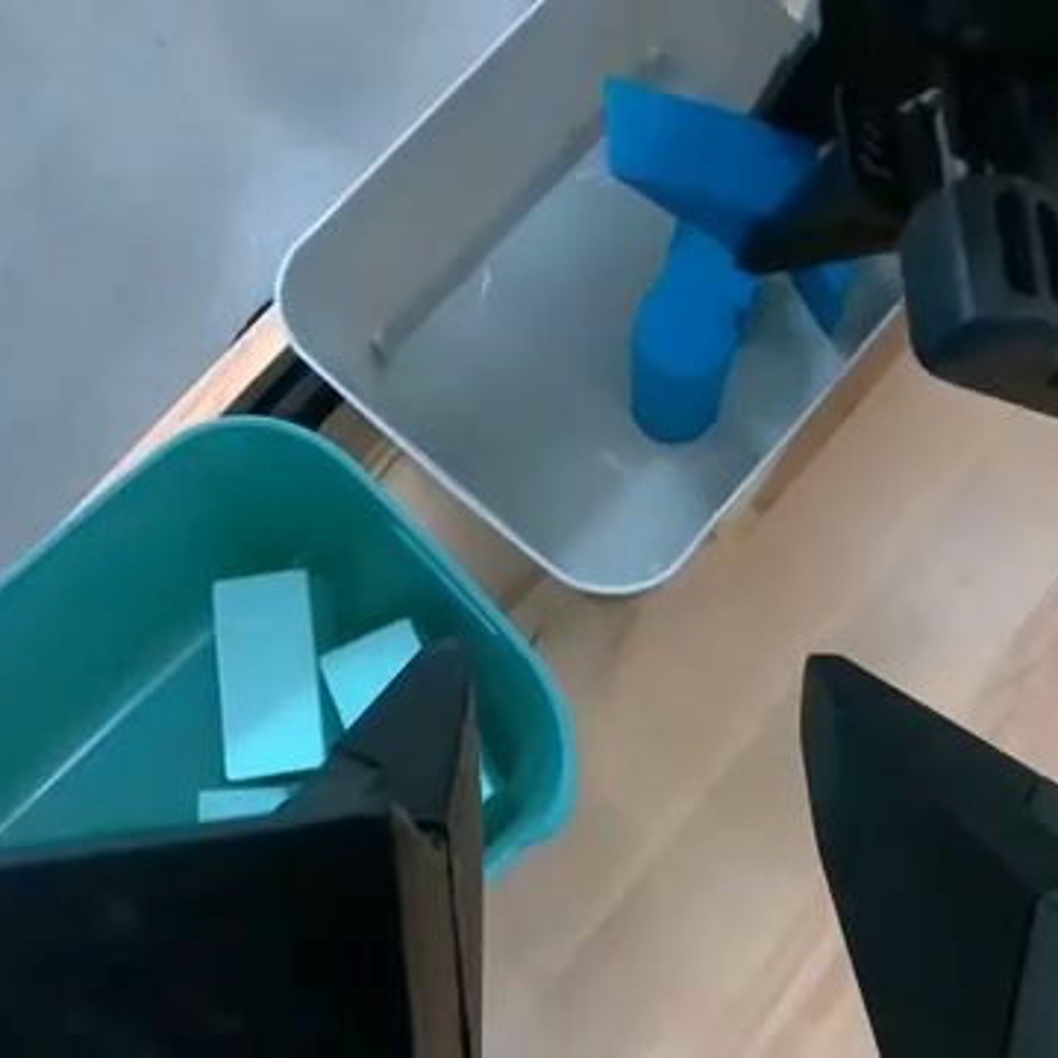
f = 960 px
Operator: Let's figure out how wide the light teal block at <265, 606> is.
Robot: The light teal block at <265, 606>: about 2.9 cm.
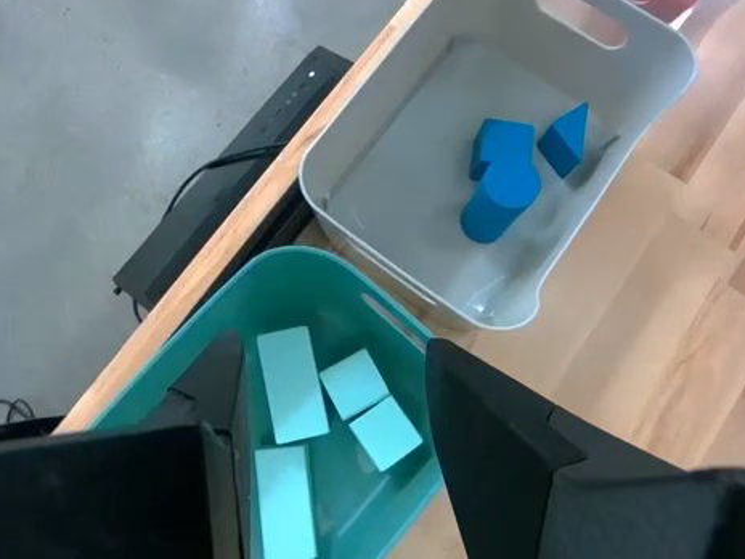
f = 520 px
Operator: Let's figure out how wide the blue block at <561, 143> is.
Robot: The blue block at <561, 143>: about 3.2 cm.
